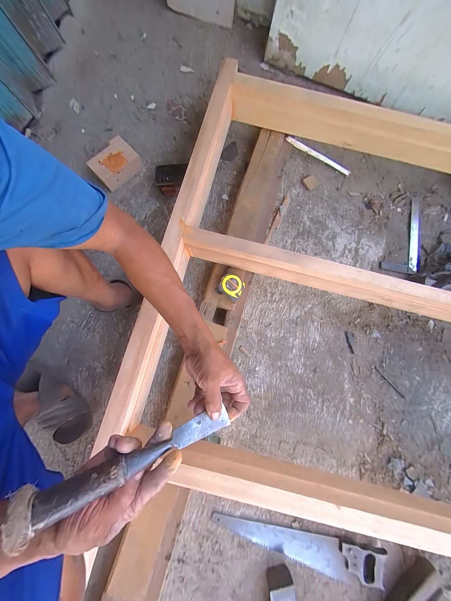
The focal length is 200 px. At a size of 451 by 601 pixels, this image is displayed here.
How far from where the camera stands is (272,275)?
57.5cm

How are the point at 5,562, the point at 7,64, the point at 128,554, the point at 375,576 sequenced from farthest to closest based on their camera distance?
the point at 7,64 → the point at 375,576 → the point at 128,554 → the point at 5,562

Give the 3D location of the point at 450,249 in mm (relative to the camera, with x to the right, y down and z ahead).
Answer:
(819, -187, 732)

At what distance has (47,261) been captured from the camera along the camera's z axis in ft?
0.96

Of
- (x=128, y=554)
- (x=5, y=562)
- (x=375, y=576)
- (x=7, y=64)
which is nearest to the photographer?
(x=5, y=562)

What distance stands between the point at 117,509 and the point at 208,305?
421 millimetres

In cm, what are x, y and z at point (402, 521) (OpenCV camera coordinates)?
(35.7, 44.7, 40.5)

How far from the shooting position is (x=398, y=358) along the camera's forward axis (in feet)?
2.18

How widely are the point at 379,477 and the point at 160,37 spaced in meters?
1.59

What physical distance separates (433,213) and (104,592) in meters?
1.49

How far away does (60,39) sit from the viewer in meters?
0.67

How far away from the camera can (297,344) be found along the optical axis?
0.63m

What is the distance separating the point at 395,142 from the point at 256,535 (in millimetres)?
1214

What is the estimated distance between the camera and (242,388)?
1.063ft

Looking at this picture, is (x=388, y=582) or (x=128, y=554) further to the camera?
(x=388, y=582)

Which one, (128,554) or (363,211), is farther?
(363,211)

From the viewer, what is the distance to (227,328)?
573 millimetres

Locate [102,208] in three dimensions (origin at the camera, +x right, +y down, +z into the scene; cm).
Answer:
(-16.8, -12.5, 27.3)

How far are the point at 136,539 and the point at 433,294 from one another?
0.92 meters

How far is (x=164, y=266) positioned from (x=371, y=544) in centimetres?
91.5

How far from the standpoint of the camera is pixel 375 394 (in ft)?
2.11

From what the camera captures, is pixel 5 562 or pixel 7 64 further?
pixel 7 64

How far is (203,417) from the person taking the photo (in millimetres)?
300
